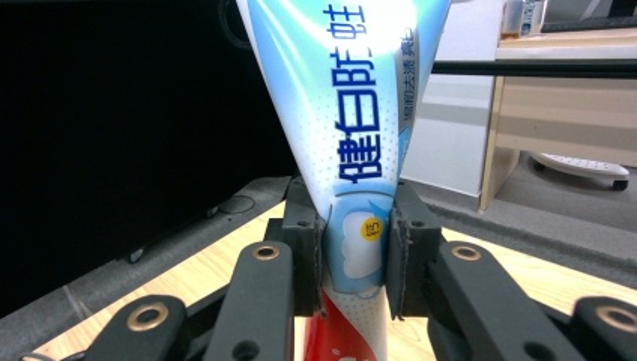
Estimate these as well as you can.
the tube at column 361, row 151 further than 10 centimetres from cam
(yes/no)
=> No
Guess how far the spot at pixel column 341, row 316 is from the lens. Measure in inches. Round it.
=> 4 inches
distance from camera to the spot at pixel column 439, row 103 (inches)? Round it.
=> 55 inches
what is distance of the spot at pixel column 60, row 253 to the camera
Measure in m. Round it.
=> 1.18 metres
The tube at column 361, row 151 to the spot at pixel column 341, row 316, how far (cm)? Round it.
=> 5 centimetres
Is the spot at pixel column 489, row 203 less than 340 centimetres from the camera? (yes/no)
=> Yes
